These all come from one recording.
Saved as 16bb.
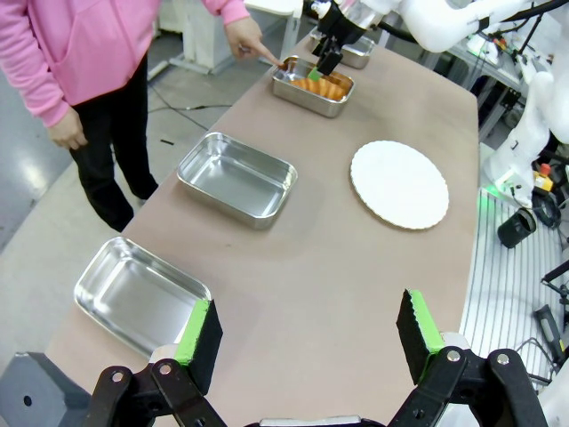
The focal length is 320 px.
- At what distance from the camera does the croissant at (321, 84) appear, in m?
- 0.720 meters.
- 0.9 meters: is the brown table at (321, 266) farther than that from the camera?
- No.
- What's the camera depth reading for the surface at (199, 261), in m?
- 0.497 meters.
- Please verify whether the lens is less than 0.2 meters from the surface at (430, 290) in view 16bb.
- No.
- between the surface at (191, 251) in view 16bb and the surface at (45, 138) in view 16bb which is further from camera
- The surface at (45, 138) in view 16bb.
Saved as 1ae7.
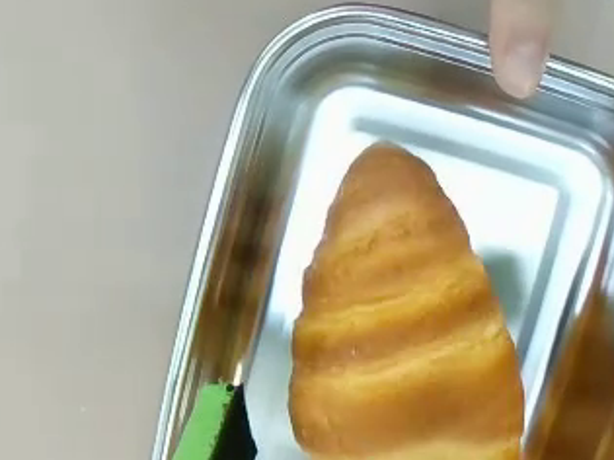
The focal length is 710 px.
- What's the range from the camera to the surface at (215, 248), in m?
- 0.175 meters.
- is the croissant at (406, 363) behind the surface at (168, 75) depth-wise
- No.
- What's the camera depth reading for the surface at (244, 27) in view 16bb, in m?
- 0.659 meters.
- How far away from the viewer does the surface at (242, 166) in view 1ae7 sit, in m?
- 0.178 meters.
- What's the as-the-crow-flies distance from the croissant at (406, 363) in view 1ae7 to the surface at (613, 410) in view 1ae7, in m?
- 0.064 meters.
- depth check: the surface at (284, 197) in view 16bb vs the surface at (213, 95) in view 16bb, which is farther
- The surface at (213, 95) in view 16bb.
